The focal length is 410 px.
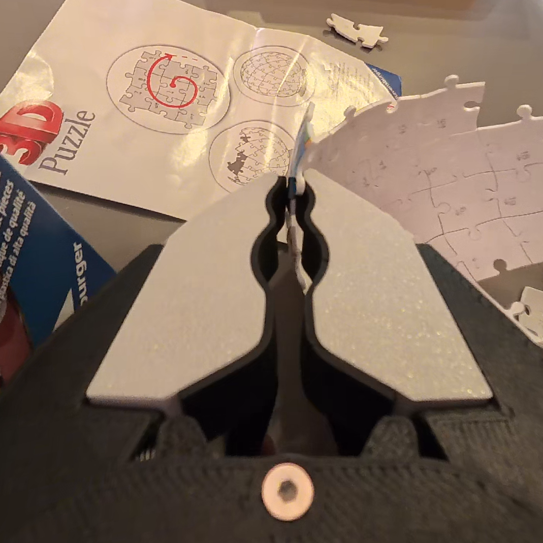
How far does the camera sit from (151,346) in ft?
0.246

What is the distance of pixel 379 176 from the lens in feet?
0.602

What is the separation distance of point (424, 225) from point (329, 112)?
0.090 metres

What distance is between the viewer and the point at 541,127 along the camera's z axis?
0.162 m

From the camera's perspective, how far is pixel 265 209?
10.5cm

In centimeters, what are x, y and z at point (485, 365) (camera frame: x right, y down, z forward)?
(3.6, 1.5, 6.9)

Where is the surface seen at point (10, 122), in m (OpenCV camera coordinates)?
(-0.118, -0.069, 0.182)

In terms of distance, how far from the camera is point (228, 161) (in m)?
0.204

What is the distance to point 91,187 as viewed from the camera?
18.1 centimetres

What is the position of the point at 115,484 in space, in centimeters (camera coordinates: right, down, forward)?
(-1.9, 2.5, 5.5)

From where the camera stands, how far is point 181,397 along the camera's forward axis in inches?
2.67

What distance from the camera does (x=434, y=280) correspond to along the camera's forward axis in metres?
0.084

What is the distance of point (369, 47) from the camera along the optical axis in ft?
0.863
